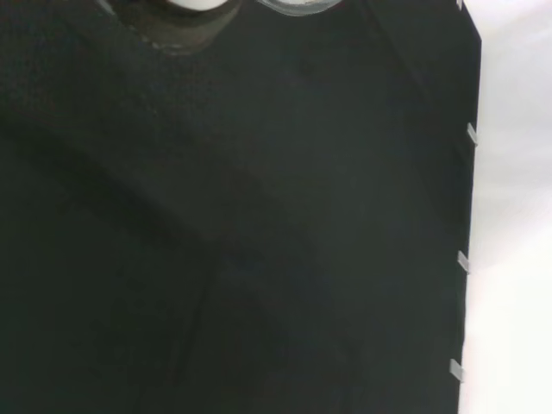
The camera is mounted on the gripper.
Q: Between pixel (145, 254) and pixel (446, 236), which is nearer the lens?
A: Pixel (145, 254).
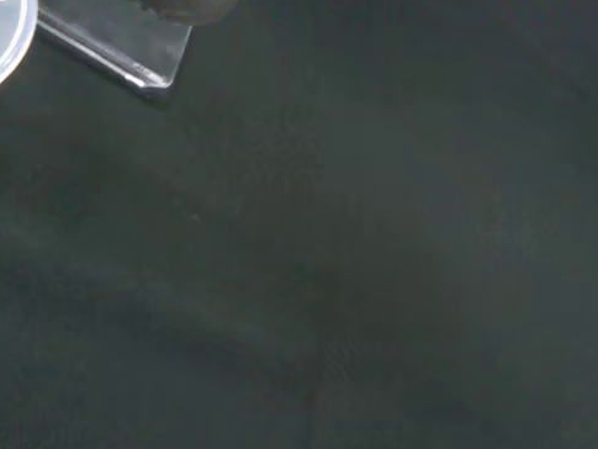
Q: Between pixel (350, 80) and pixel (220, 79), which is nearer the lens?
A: Pixel (220, 79).
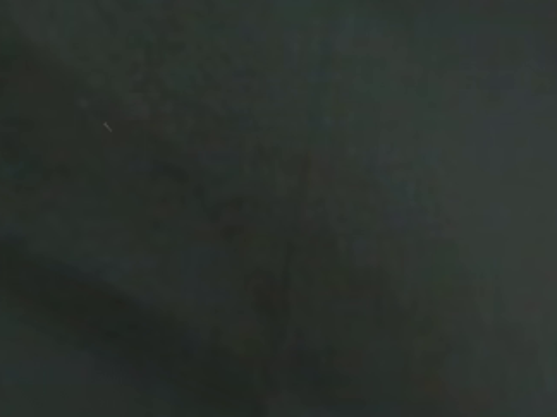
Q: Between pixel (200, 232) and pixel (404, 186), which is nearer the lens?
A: Pixel (200, 232).
